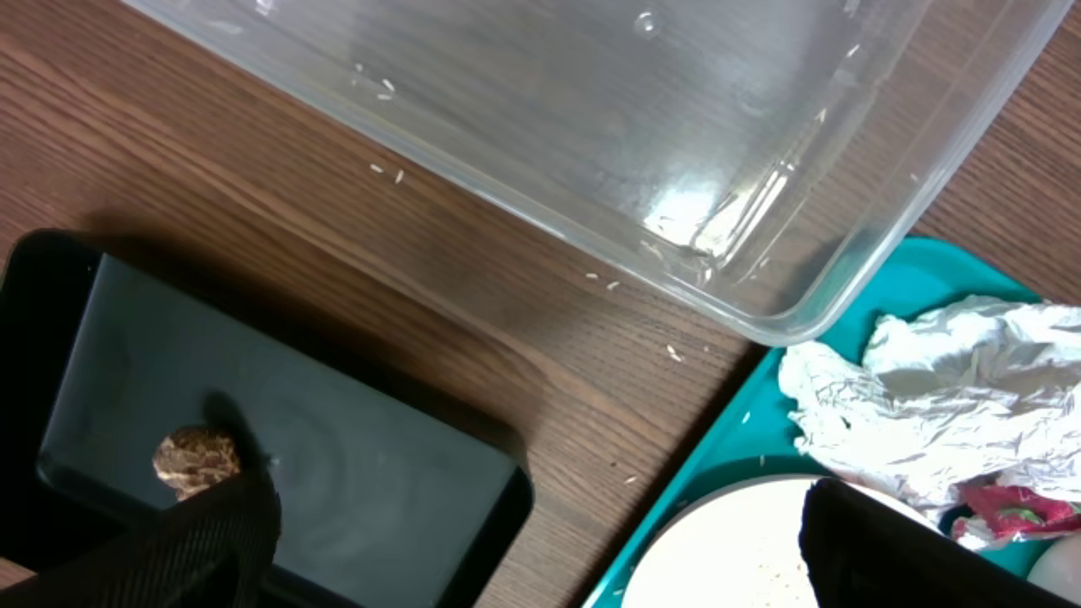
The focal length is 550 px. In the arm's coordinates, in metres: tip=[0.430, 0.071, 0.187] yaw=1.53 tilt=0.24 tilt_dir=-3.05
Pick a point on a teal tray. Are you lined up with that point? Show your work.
Teal tray: at (933, 272)
Spot straight below the gripper: (552, 291)
Error right in the picture ≈ 0.186 m
Error up in the picture ≈ 0.015 m
Picture right, in the arm's axes = (cos(yaw), sin(yaw)) = (cos(1.53), sin(1.53)) = (0.041, 0.999)
Picture up, in the arm's axes = (-sin(yaw), cos(yaw)) = (-0.999, 0.041)
Move = error right × picture right + error up × picture up = 0.186 × (0.041, 0.999) + 0.015 × (-0.999, 0.041) = (-0.007, 0.186) m
New position = tip + move = (0.430, 0.071) + (-0.007, 0.186) = (0.423, 0.257) m
Distance to move = √((-0.007)² + 0.186²) = 0.186 m
Lined up (within 0.02 m)? 0.186 ≥ 0.02, so no
